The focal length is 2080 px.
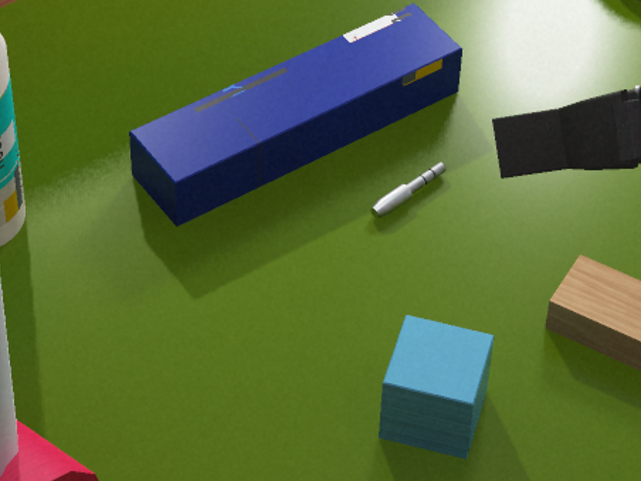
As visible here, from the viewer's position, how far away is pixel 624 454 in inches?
42.09

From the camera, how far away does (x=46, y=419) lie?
1076mm

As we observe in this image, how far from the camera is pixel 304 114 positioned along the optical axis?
1.178 metres

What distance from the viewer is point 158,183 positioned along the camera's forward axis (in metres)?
1.162

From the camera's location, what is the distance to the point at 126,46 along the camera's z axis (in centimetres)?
126.5

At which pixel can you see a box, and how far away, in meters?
[294,114], 1.177 meters

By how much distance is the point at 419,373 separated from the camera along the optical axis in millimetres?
1042

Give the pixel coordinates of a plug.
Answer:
[404,192]

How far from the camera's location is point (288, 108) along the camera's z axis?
1.180 m

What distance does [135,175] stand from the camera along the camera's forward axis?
1.187m

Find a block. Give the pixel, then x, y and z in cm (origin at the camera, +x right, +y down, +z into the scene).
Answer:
(623, 318), at (16.1, 4.1, 110.0)
